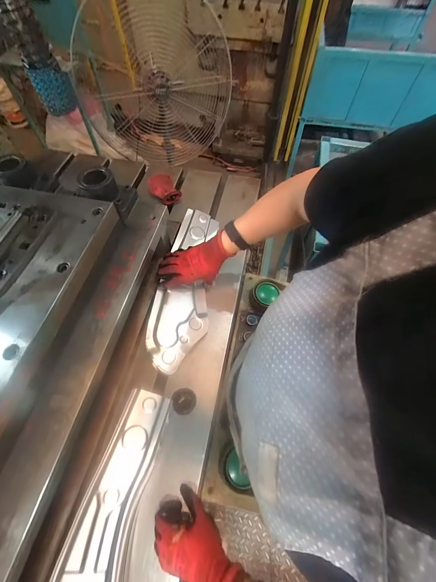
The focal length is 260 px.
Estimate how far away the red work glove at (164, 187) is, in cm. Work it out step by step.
Edge pixels: (153, 174), (173, 205)
True span ≈ 11.7 cm
Span in pixels = √((173 - 153)² + (205 - 174)²) = 37 px
Depth = focal length × true span / span in pixels = 260 × 11.7 / 37 = 82.2 cm
